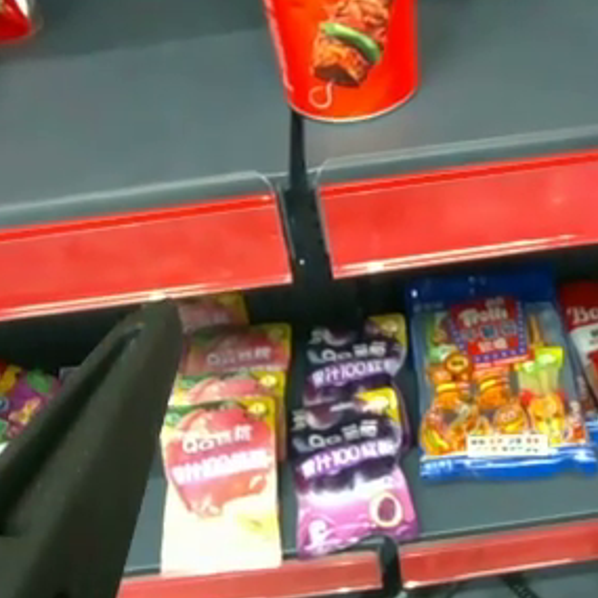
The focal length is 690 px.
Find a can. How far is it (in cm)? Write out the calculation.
Pixel: (338, 9)
Opposite edges: (275, 45), (416, 45)
Size in pixels = 416 - 275 = 141 px
Real size ≈ 6.2 cm
Distance = focal length * real size / size in pixels = 690 * 6.2 / 141 = 30.3 cm
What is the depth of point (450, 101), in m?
0.312
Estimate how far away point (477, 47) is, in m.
0.341
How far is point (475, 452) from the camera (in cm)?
63.4
